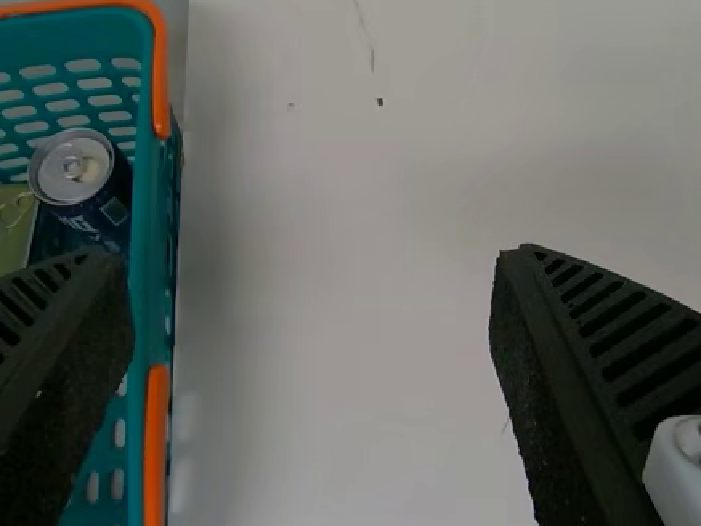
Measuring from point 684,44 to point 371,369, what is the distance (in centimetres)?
29.3

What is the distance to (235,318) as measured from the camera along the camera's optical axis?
13.91 inches

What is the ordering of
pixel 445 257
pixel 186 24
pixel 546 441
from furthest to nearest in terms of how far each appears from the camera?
pixel 186 24
pixel 445 257
pixel 546 441

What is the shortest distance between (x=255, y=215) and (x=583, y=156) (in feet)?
0.657

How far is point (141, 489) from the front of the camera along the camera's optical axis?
10.41 inches

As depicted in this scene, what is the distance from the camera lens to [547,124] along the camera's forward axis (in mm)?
381

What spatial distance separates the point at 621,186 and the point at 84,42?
14.14 inches

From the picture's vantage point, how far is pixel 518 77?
394 mm

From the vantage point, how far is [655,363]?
0.085 m

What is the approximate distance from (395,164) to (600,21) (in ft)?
0.576

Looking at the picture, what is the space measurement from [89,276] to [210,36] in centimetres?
36.1

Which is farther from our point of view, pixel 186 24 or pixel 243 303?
pixel 186 24

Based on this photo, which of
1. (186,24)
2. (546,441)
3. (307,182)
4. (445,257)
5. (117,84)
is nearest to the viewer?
(546,441)

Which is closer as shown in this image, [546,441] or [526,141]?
[546,441]

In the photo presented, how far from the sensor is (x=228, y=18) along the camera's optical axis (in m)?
0.431

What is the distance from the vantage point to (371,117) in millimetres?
392

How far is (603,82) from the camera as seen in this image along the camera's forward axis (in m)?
0.389

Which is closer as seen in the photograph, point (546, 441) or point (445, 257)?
point (546, 441)

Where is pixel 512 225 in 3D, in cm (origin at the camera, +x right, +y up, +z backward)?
(9.3, 2.2, -35.9)

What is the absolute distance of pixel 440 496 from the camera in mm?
314

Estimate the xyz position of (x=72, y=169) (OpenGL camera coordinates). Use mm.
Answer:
(-172, 58, -382)

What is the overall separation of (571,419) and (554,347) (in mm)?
15

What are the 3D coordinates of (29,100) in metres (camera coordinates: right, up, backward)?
(-0.243, 0.123, -0.462)
